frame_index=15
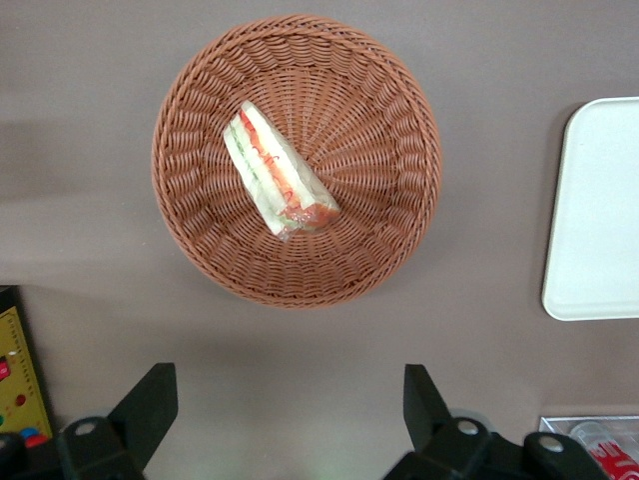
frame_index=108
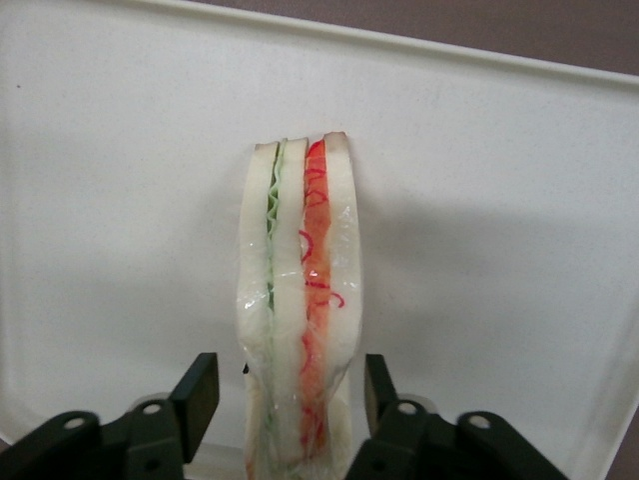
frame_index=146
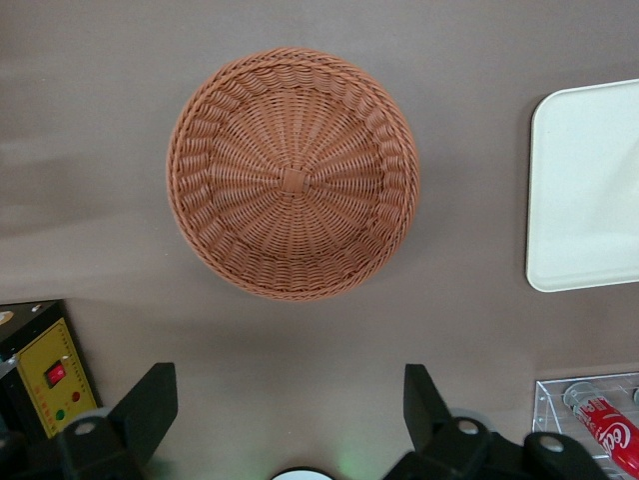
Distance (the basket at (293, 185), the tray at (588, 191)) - 15 inches
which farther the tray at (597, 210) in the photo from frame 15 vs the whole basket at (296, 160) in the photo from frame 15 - The tray
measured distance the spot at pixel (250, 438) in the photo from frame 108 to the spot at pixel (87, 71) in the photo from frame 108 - 7 inches
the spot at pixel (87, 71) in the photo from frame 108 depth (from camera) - 7 inches
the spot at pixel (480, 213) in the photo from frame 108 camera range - 8 inches
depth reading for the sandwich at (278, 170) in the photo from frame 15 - 13 inches
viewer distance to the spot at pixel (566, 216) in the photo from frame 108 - 8 inches
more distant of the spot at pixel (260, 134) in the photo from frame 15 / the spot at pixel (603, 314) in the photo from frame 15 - The spot at pixel (603, 314) in the photo from frame 15
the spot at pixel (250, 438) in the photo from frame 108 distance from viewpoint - 6 inches
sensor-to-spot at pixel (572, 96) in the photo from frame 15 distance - 16 inches
